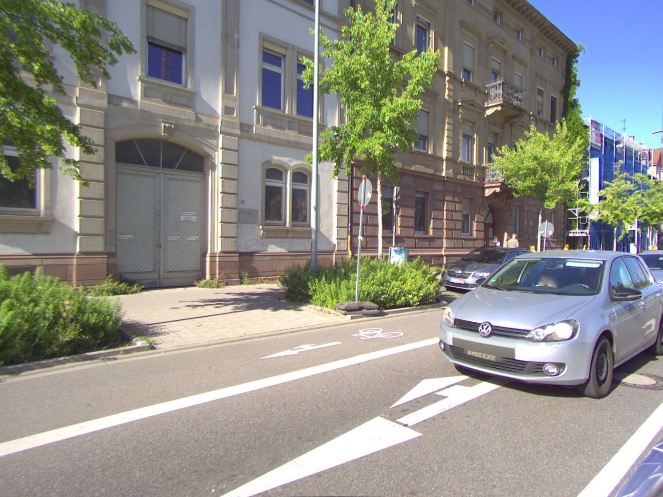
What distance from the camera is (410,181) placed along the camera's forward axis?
17.7 meters

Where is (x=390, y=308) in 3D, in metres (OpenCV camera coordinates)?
(1.37, 1.34, 9.62)

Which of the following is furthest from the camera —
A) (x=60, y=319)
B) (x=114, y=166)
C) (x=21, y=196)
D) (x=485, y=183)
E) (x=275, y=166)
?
(x=485, y=183)

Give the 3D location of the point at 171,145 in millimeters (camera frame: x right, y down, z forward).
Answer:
(-4578, -2848, 11813)

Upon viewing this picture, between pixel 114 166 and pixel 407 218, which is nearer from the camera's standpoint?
pixel 114 166

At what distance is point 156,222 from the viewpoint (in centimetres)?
1154

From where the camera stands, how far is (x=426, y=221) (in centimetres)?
1894

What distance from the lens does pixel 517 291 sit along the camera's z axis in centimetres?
483

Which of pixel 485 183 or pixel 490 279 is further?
pixel 485 183

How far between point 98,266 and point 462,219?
1587cm

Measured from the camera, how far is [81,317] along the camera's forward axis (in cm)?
595

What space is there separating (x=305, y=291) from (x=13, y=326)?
5770 mm

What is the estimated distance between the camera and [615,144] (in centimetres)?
3083

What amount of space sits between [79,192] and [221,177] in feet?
12.1

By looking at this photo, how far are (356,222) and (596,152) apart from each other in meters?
22.1

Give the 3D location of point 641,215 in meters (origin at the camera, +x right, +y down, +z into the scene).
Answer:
(22.94, -2.36, 30.15)

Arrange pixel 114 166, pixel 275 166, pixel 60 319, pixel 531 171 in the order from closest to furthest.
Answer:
pixel 60 319 < pixel 114 166 < pixel 275 166 < pixel 531 171

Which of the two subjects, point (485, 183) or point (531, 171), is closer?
point (531, 171)

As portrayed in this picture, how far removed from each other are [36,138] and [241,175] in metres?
6.88

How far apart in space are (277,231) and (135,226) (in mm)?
4272

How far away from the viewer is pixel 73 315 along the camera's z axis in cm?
576

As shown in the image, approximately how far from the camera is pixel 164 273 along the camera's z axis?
11.8 meters

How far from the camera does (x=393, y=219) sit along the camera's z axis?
1749 centimetres
